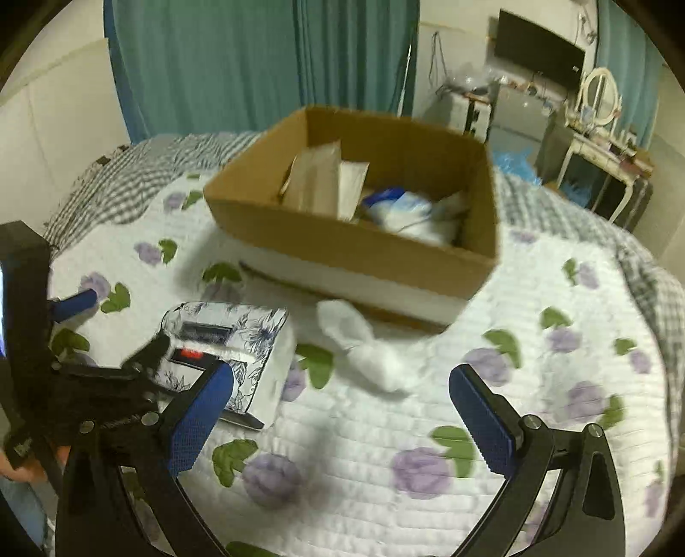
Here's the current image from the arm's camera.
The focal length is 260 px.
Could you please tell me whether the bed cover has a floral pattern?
Yes, it does.
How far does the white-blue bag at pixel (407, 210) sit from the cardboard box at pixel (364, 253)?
4.3 inches
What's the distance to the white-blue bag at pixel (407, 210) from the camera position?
9.7 inches
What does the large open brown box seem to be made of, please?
It seems to be made of cardboard.
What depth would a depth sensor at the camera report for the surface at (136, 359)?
5.3 inches
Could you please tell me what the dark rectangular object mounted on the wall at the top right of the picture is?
A flat-screen TV
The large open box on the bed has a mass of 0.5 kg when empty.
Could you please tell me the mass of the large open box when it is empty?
0.5 kg
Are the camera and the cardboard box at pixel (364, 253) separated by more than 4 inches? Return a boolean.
true
